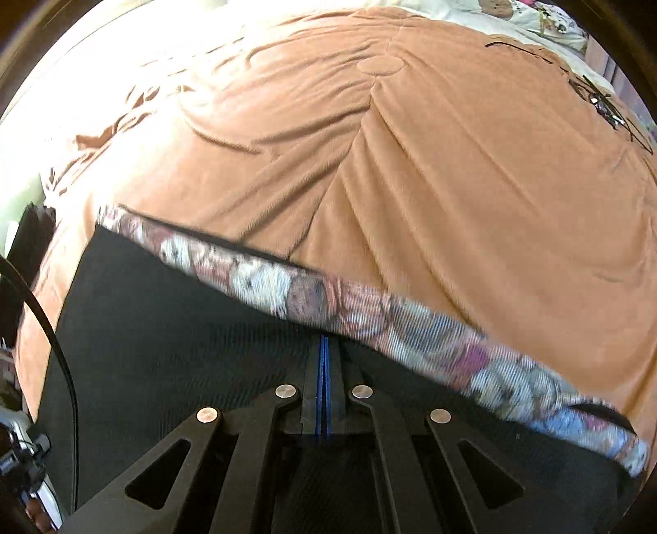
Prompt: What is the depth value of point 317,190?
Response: I'd estimate 5.8 inches.

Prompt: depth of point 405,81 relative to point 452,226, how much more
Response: It's 2.4 inches deeper.

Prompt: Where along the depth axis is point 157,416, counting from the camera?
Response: 3.5 inches from the camera.

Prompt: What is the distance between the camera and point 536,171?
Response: Close to 4.8 inches.

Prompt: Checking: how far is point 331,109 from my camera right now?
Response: I'd estimate 6.9 inches.

